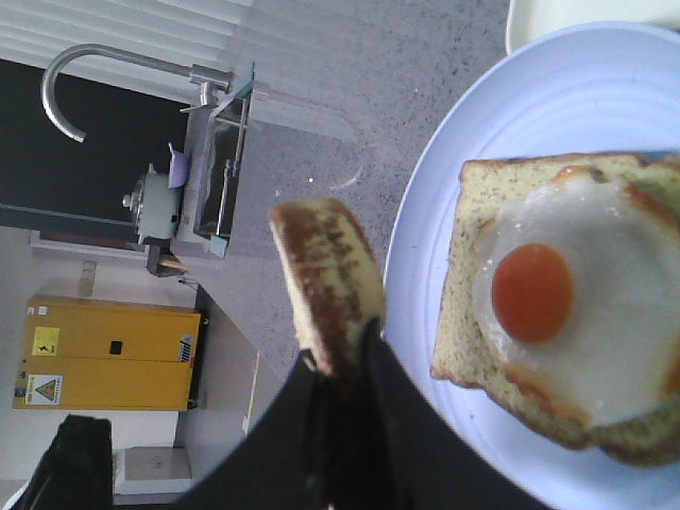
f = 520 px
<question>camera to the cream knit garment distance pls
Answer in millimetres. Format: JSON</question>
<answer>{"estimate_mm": null}</answer>
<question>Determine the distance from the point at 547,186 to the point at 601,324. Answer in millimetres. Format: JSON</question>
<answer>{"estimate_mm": 47}</answer>
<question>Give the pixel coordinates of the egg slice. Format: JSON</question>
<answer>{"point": [553, 308]}</answer>
